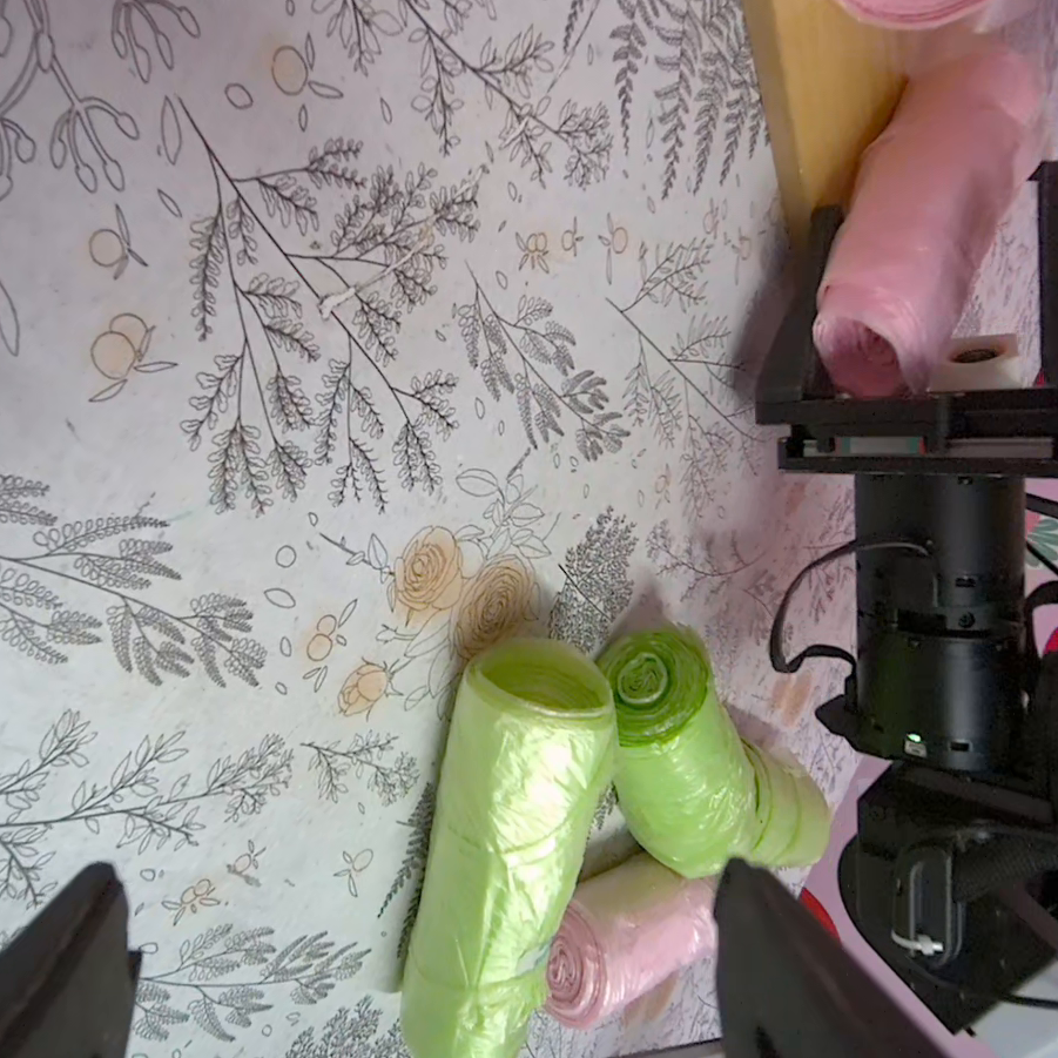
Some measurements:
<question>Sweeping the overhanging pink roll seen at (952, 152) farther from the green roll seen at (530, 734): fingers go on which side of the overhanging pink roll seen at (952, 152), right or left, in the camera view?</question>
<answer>Left</answer>
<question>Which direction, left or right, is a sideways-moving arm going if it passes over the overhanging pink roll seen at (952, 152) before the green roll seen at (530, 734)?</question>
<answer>Left</answer>
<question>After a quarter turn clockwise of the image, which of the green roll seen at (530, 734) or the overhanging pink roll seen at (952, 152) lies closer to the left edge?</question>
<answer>The green roll</answer>
